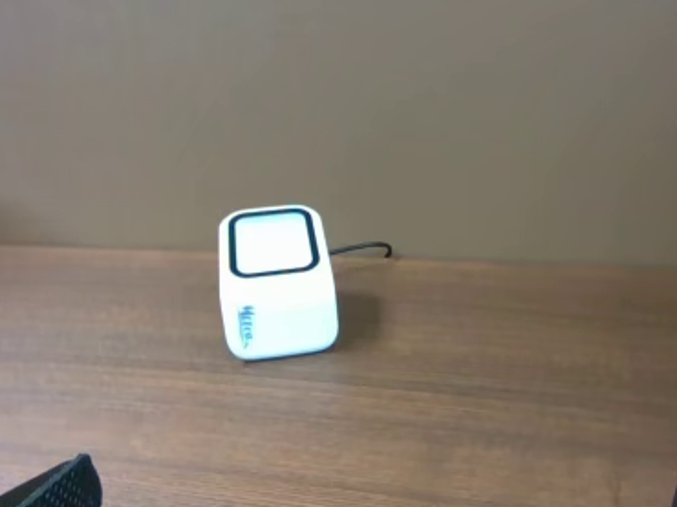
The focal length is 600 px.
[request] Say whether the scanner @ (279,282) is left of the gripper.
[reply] Yep
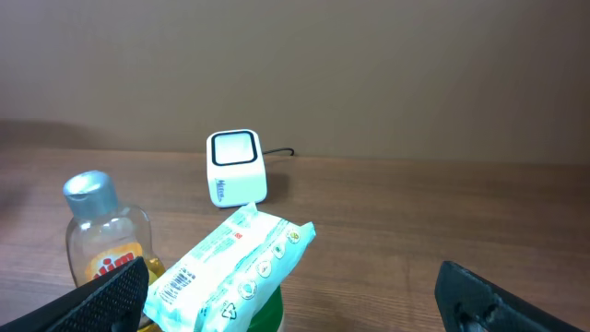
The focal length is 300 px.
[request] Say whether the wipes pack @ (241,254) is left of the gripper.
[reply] Yep
